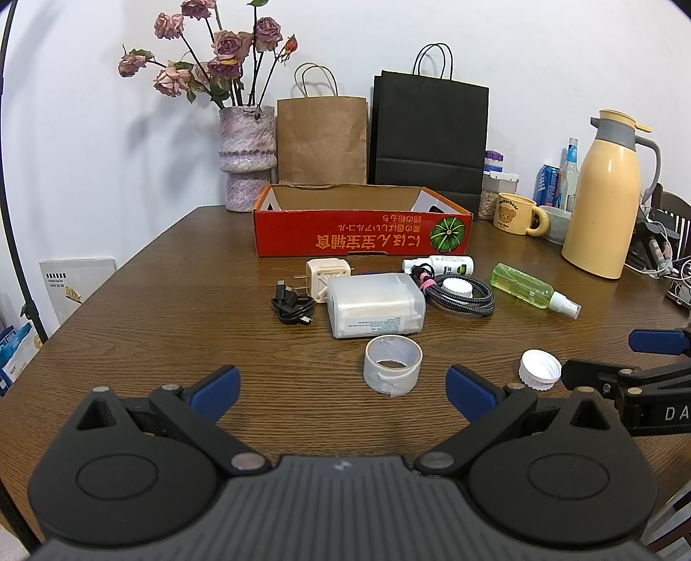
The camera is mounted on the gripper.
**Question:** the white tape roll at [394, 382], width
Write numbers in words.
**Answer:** four centimetres

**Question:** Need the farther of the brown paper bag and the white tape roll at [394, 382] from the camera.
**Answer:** the brown paper bag

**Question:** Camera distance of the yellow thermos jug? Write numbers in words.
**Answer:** forty centimetres

